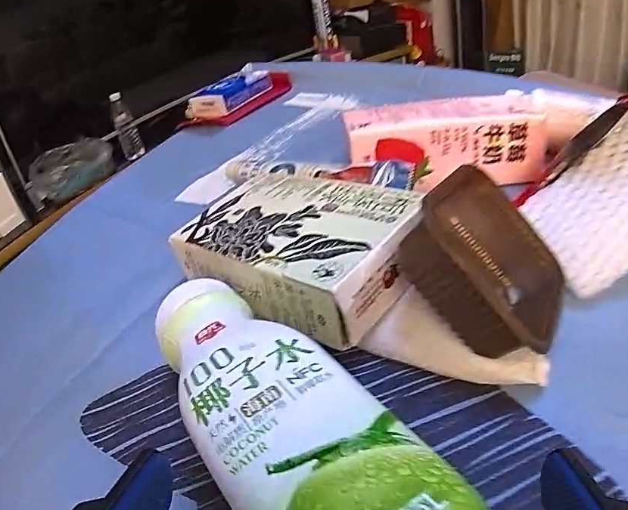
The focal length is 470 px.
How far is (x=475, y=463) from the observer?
143 millimetres

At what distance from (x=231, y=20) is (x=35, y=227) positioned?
1118 millimetres

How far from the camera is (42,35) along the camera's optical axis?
1.22 m

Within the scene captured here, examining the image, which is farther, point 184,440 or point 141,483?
point 184,440

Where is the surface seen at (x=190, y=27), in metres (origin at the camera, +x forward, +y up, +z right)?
(1.632, 0.905, -0.492)

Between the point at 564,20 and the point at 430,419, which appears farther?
the point at 564,20

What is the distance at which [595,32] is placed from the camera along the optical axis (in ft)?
6.74

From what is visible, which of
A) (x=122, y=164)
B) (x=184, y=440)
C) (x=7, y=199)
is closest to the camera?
(x=184, y=440)

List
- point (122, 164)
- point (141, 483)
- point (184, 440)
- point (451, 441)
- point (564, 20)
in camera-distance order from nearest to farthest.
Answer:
1. point (141, 483)
2. point (451, 441)
3. point (184, 440)
4. point (122, 164)
5. point (564, 20)

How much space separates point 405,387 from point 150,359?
0.12 meters

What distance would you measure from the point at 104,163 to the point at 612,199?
1426 mm

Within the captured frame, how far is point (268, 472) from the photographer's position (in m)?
0.10

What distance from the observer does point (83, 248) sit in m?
0.32

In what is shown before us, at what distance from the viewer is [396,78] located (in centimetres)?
43.7

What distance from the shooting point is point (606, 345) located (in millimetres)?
170

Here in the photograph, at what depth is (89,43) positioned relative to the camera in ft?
4.48

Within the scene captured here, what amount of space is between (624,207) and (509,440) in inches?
5.19

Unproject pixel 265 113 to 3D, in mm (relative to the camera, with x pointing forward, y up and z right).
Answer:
(453, 143, -50)

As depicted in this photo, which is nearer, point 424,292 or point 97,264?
point 424,292

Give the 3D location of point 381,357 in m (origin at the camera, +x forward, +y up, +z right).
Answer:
(0.189, -0.043, 0.028)

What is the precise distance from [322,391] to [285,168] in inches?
7.21

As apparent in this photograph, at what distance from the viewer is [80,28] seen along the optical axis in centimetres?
131.7

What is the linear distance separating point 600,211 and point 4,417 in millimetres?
328
